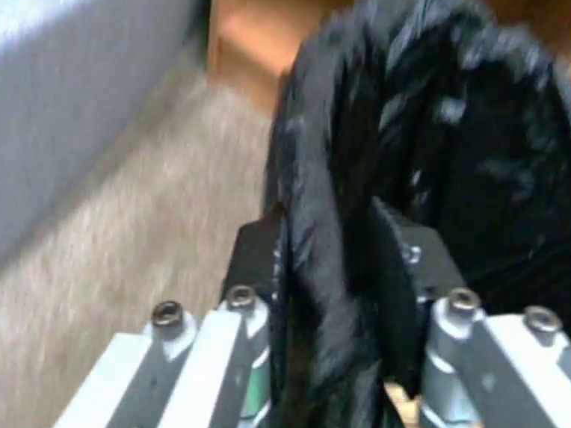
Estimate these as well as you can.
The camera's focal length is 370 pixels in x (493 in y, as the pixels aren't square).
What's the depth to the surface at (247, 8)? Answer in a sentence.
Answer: It's 20.2in away.
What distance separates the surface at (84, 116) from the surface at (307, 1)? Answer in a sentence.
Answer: My estimate is 14.1in.
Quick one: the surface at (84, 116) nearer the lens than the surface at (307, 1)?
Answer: yes
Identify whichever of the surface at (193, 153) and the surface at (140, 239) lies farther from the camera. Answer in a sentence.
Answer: I think the surface at (193, 153).
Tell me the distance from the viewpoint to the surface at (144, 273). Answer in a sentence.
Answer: Its depth is about 14.4in.
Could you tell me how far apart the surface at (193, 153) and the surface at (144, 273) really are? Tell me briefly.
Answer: Close to 5.3in.
